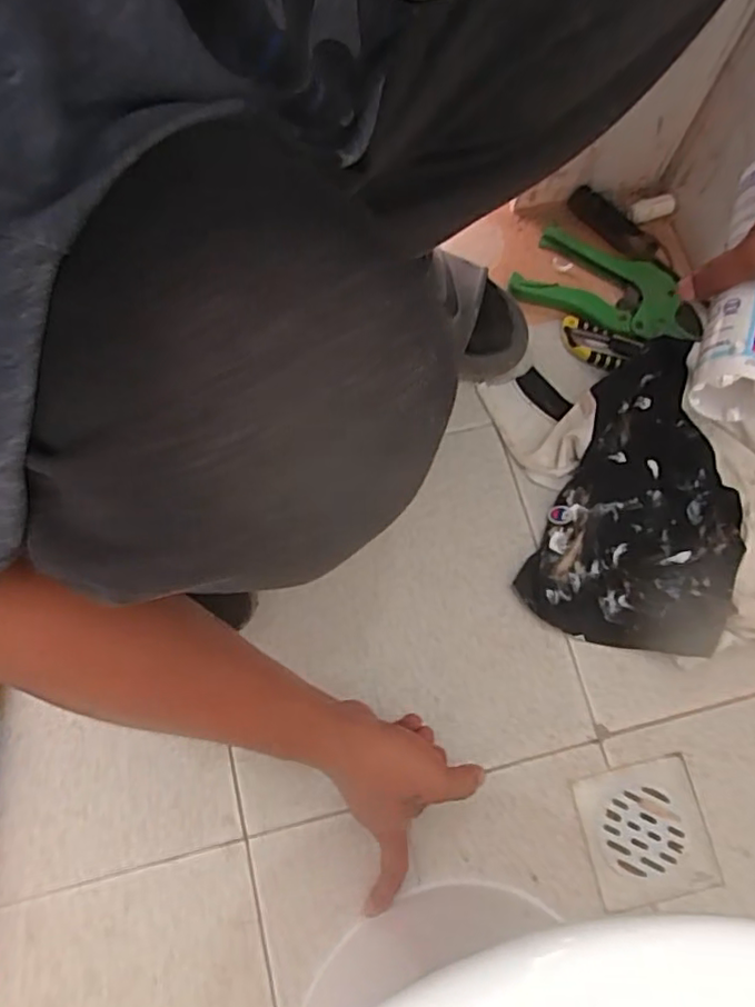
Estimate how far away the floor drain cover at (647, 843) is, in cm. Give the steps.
Opposite edges: (620, 767), (661, 904)
Real span across the view ≈ 11.6 cm
Apparent span = √((661 − 620)² + (904 − 767)²) = 143 px
Focal length ≈ 650 px
Depth = focal length × real span / apparent span = 650 × 11.6 / 143 = 52.7 cm
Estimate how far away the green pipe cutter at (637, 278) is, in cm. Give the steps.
Opposite edges: (513, 273), (699, 336)
Real span across the view ≈ 19.9 cm
Apparent span = √((699 − 513)² + (336 − 273)²) = 196 px
Depth = focal length × real span / apparent span = 650 × 19.9 / 196 = 66.0 cm
